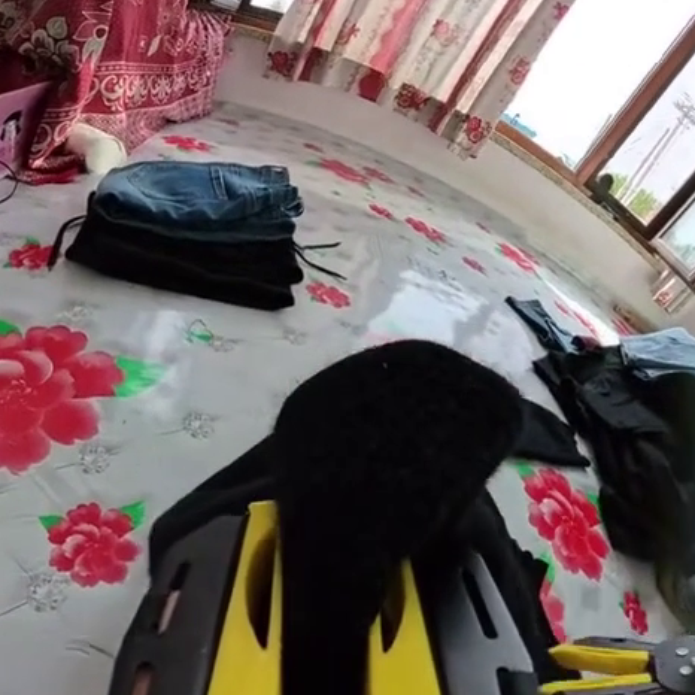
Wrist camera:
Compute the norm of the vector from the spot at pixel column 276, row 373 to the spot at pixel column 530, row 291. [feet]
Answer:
4.7 ft.
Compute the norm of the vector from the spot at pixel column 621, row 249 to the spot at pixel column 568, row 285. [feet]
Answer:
2.0 ft.
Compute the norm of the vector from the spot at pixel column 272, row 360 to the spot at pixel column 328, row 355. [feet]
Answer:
0.4 ft.
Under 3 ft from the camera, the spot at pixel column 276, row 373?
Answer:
Yep.
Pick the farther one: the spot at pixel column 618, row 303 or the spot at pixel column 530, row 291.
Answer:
The spot at pixel column 618, row 303.
